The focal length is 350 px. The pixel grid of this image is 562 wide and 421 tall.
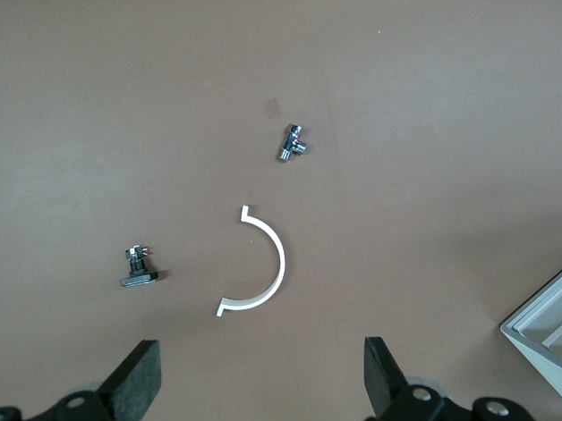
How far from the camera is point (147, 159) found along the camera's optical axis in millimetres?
577

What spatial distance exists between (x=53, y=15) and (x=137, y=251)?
394 mm

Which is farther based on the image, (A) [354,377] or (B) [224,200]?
(A) [354,377]

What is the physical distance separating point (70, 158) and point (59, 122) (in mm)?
60

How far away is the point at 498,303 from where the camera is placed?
61.8 centimetres

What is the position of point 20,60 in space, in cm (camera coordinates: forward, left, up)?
(55.5, 41.3, 23.8)

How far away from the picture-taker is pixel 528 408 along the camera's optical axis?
642 mm

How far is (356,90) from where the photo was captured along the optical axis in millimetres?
572

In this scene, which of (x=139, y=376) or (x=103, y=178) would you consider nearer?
(x=139, y=376)

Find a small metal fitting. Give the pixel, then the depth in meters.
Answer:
(293, 143), 0.564 meters

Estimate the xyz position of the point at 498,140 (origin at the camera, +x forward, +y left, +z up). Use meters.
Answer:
(0.586, -0.374, 0.120)

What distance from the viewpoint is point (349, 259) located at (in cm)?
60.4

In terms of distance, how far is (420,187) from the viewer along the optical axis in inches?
23.32

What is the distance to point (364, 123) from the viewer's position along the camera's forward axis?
0.578 metres

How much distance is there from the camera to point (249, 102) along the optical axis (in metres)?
0.570

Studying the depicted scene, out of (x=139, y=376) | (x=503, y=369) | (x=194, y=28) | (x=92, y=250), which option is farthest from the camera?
(x=503, y=369)

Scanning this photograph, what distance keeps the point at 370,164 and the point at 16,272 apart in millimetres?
632

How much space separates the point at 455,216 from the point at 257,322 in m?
0.395
